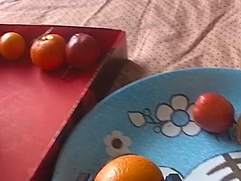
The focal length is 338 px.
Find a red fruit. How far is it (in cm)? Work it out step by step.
Pixel: (213, 111)
Opposite edges: (197, 97), (229, 128)
Span in pixels = sqrt((229 - 197)^2 + (128 - 97)^2) = 45 px
Physical span: about 3.3 cm
Distance from the camera = focal length * physical span / span in pixels = 338 * 3.3 / 45 = 24.8 cm
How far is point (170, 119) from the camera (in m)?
0.266
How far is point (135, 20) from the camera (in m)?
0.379
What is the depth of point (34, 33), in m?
0.357
